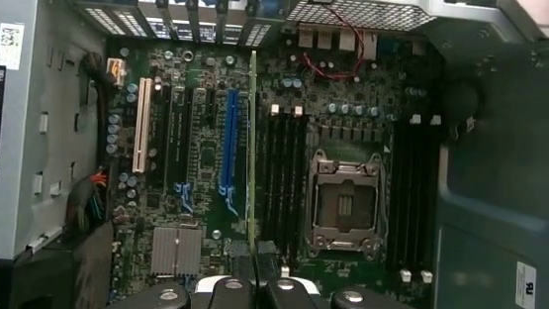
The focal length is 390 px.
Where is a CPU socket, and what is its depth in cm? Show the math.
Position in the image: (343, 199)
Opposite edges: (343, 249), (347, 163)
Apparent size = sqrt((347 - 343)**2 + (249 - 163)**2) = 86 px
Physical size ~ 8.1 cm
Depth = focal length * physical size / apparent size = 390 * 8.1 / 86 = 36.7 cm
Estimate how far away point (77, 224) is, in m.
0.293
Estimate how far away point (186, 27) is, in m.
0.317
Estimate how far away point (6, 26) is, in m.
0.222
